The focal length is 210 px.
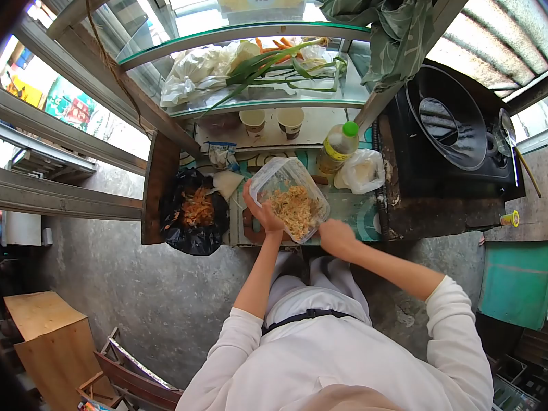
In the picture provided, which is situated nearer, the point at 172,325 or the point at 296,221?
the point at 296,221

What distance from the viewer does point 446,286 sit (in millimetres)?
245

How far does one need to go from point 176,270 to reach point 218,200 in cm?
117.5

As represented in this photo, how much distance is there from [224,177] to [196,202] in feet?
0.352

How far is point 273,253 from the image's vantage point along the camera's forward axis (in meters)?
0.450

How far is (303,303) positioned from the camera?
399 mm

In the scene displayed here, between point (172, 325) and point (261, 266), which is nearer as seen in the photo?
point (261, 266)

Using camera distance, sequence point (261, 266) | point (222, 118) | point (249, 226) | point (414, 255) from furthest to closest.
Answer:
point (414, 255) → point (249, 226) → point (222, 118) → point (261, 266)

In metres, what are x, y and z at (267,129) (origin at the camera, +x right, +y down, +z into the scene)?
(-0.022, -0.230, 0.614)

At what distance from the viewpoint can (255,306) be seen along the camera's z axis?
384 mm

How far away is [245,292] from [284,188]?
27.7 centimetres

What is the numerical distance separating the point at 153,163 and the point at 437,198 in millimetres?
940

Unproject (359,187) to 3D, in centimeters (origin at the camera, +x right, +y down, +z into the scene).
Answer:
(22.2, -4.7, 51.8)

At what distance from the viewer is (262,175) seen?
0.454 meters

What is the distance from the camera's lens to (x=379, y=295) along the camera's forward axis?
4.805 feet

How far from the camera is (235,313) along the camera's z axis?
0.368 metres

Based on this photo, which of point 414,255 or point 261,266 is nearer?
point 261,266

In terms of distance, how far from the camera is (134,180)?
1550 millimetres

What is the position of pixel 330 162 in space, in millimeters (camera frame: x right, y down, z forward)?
(163, -125, 594)

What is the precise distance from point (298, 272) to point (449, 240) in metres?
1.510

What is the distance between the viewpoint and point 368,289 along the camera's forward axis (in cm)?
152.0

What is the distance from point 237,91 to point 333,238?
37.0 centimetres

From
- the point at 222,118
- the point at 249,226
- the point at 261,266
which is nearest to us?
the point at 261,266
